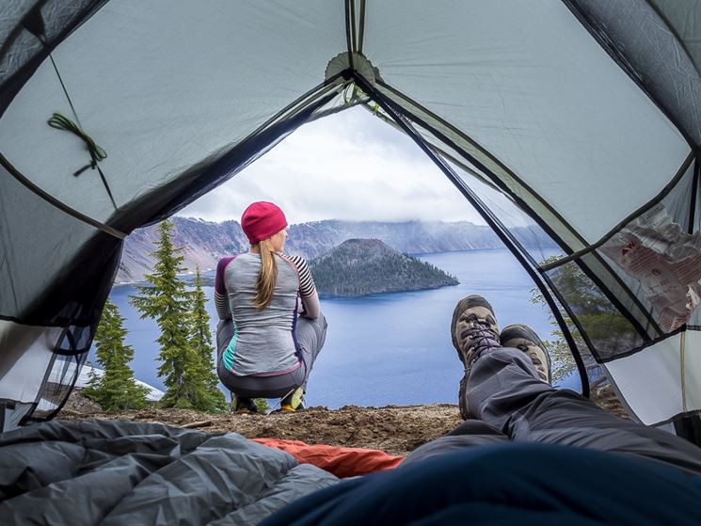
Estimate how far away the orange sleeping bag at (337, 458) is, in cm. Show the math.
Opposite edges: (252, 440), (403, 457)
Actual span: about 36.7 cm
Span in pixels = sqrt((403 - 252)^2 + (457 - 440)^2) = 152 px
Focal length: about 530 px
Distance = focal length * actual span / span in pixels = 530 * 36.7 / 152 = 128.0 cm
